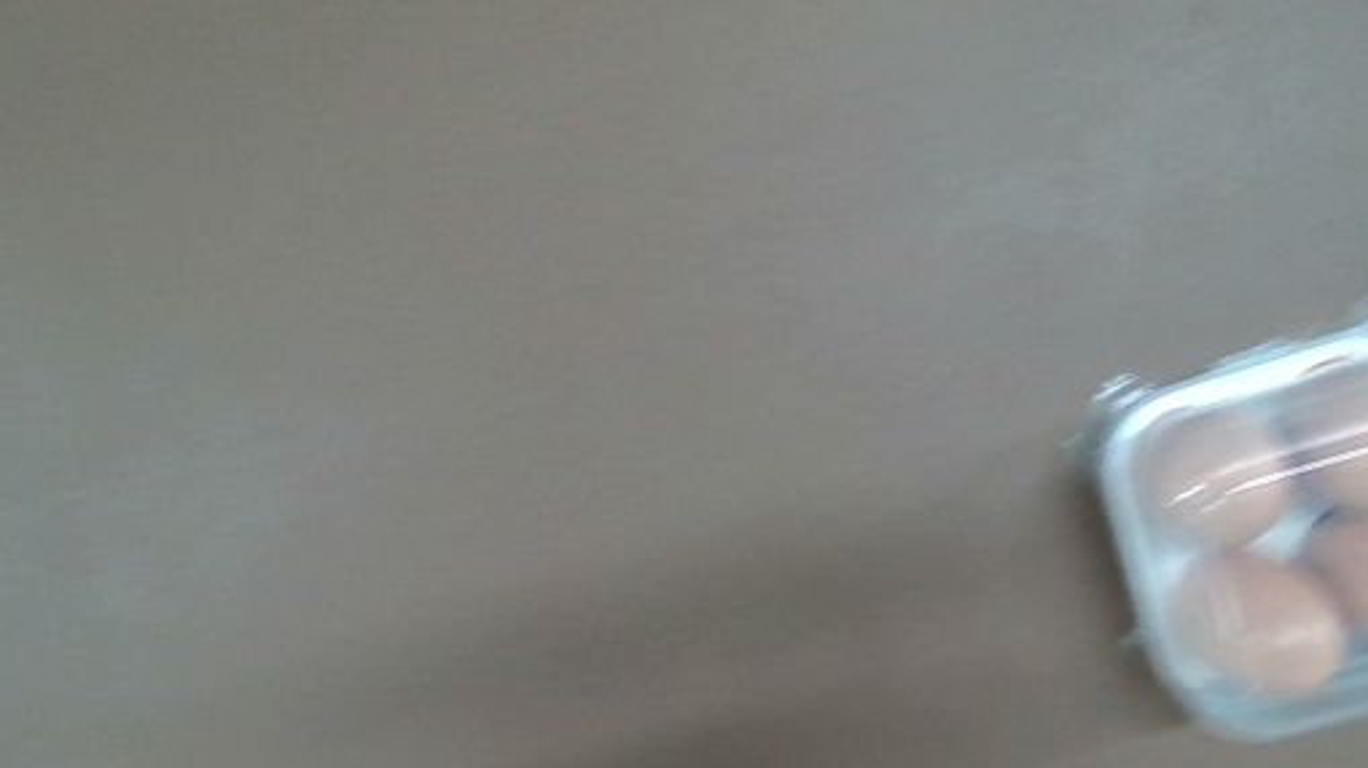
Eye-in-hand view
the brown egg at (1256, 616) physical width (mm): 55
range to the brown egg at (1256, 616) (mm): 317
